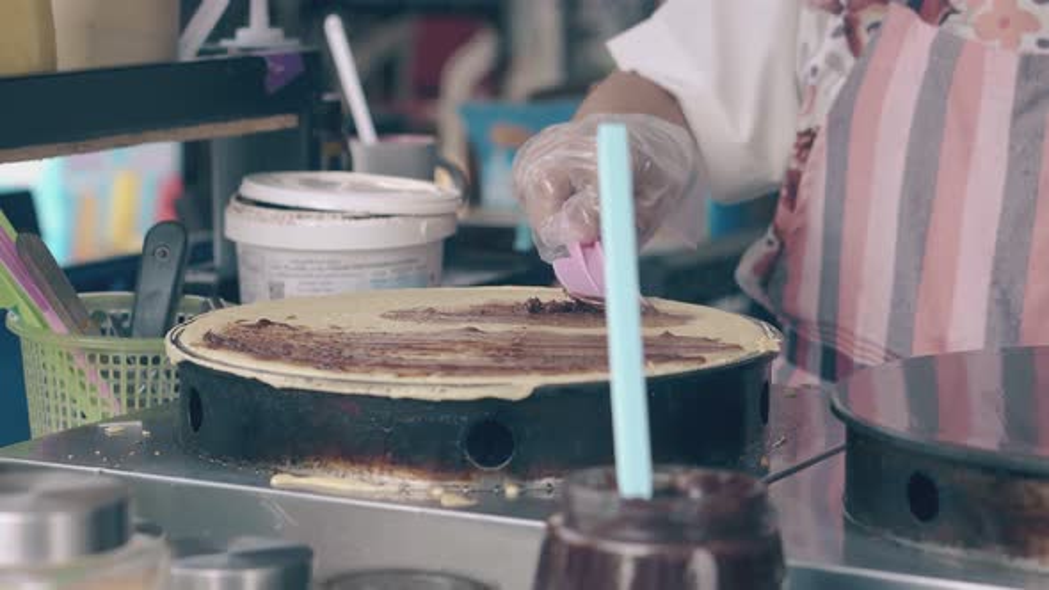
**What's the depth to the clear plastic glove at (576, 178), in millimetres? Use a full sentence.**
From the viewpoint of this photo, the clear plastic glove at (576, 178) is 1947 millimetres away.

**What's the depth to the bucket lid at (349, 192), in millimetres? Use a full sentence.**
From the viewpoint of this photo, the bucket lid at (349, 192) is 2050 millimetres away.

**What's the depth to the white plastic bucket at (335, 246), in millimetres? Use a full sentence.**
From the viewpoint of this photo, the white plastic bucket at (335, 246) is 1991 millimetres away.

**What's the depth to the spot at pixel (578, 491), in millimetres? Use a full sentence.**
From the viewpoint of this photo, the spot at pixel (578, 491) is 1353 millimetres away.

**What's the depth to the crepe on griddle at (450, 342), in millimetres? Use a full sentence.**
From the viewpoint of this photo, the crepe on griddle at (450, 342) is 1684 millimetres away.

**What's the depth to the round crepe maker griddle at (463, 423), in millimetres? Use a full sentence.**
From the viewpoint of this photo, the round crepe maker griddle at (463, 423) is 1562 millimetres away.

